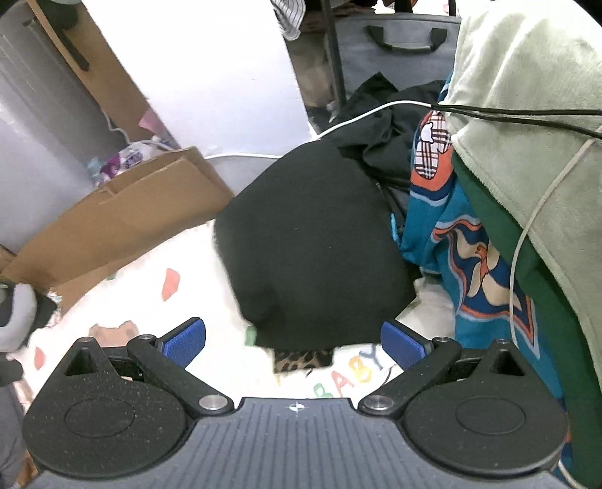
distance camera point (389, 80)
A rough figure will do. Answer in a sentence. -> The estimated depth of point (389, 80) from the camera is 55 cm.
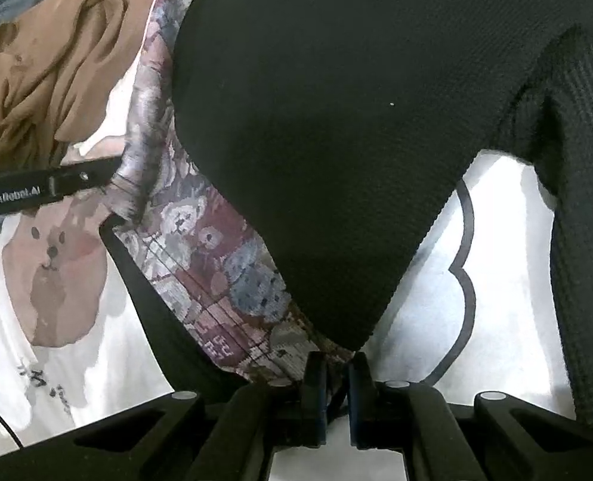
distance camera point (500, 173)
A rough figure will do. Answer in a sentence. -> The estimated depth of point (500, 173) from the camera is 14 cm.
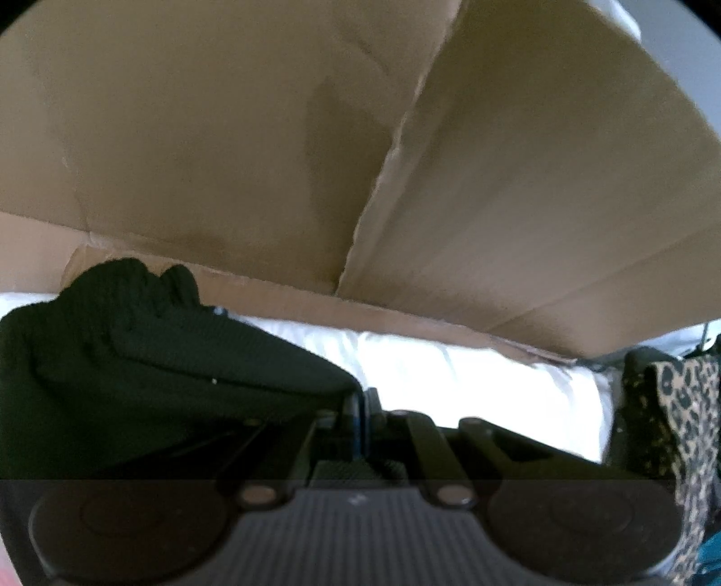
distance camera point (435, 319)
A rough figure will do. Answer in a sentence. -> The estimated depth of point (435, 319) from the camera is 23 cm.
